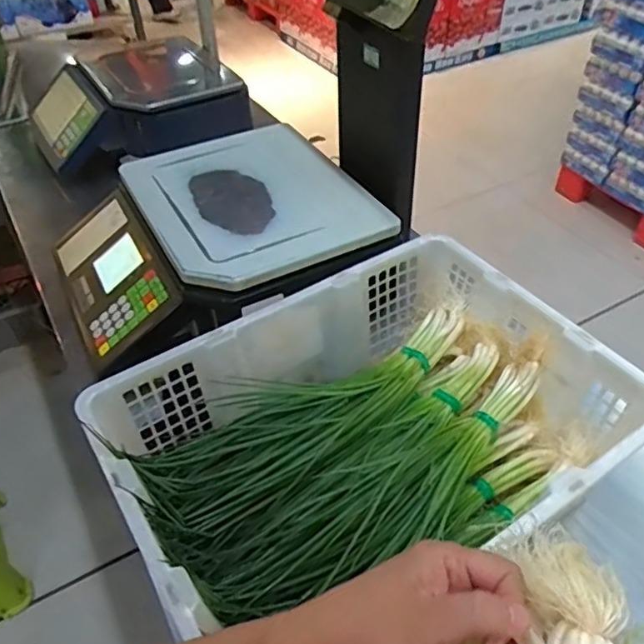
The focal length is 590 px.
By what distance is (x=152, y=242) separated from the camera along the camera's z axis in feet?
2.598

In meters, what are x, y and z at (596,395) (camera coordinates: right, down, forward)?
(0.288, 0.077, 0.607)

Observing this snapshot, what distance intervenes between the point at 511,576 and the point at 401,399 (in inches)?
13.61

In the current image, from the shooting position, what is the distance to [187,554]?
1.642 feet

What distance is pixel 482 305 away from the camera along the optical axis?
2.304 ft

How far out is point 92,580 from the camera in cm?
139.0

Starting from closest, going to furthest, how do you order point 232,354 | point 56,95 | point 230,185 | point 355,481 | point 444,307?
1. point 355,481
2. point 232,354
3. point 444,307
4. point 230,185
5. point 56,95

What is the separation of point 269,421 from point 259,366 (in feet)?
0.249

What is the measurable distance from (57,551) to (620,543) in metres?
1.494

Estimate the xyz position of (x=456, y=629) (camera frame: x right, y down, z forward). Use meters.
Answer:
(0.061, 0.139, 0.262)

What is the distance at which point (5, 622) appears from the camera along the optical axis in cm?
132.0

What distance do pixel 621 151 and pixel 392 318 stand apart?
191.8 cm

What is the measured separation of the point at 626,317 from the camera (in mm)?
2118

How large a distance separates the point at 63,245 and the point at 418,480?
2.033ft

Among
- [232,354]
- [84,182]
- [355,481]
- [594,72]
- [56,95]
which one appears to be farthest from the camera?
[594,72]

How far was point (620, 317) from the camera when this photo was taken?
2.129 m

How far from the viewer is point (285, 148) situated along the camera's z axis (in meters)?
0.933

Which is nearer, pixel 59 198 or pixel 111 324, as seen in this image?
pixel 111 324

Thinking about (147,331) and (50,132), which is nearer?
(147,331)

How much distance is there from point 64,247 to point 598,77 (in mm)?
2097

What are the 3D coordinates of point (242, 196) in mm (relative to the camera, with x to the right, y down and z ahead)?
(-111, -175, 825)

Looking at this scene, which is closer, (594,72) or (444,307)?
(444,307)

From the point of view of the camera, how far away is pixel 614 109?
2.193 meters
